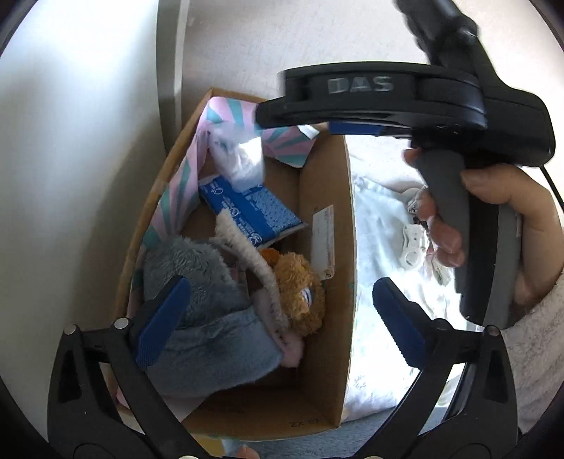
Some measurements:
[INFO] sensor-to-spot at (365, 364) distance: 9.9 in
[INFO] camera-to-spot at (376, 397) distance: 9.1 in
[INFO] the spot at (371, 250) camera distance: 13.3 in
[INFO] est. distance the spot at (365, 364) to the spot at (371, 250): 7.2 in
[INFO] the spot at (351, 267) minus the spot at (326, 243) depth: -1.7 in
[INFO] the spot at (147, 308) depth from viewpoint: 2.9 in
